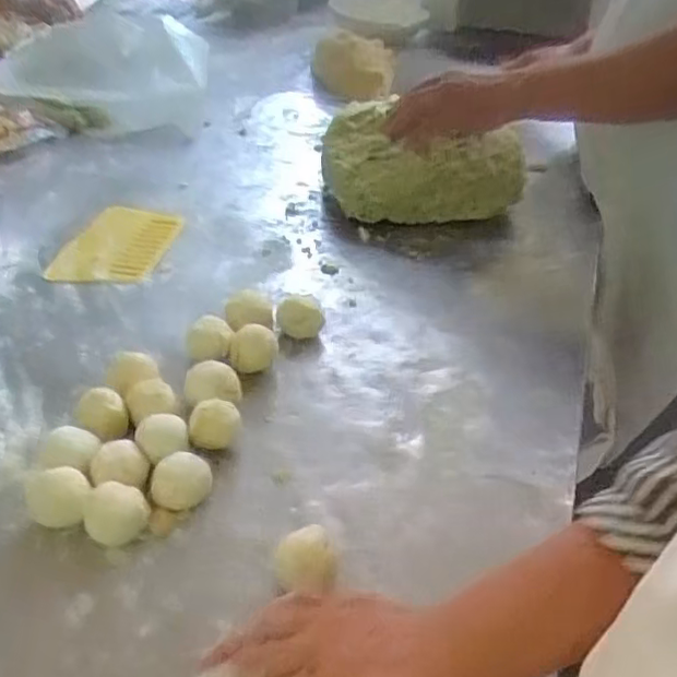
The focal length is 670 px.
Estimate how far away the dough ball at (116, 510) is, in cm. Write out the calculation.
Edges: (83, 514), (150, 514)
True size: about 5.0 cm
Size in the image = 150 - 83 = 67 px
Depth = focal length * true size / size in the image = 670 * 5.0 / 67 = 50.0 cm
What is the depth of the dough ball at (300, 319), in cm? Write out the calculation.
Edges: (275, 317), (324, 317)
True size: about 5.0 cm
Size in the image = 324 - 275 = 49 px
Depth = focal length * true size / size in the image = 670 * 5.0 / 49 = 68.4 cm
